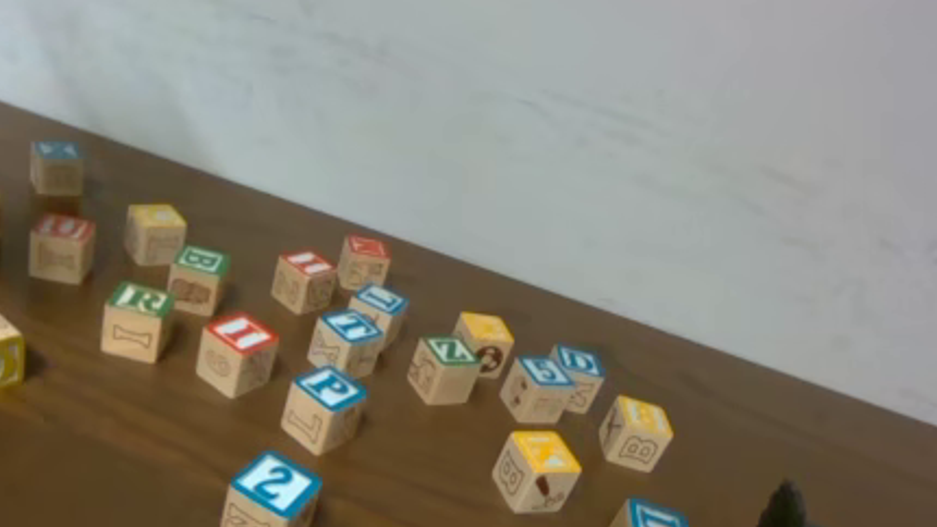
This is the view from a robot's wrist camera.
**Question:** Which side edge, right or left, would the cube at <273, 493> leave the frame through if it took the longest horizontal path out?
**Answer:** right

**Question:** Would a hand coming straight in from the right edge of the frame pass the butterfly block at <534, 469>'s horizontal position before reaching the cube at <273, 493>'s?
**Answer:** yes

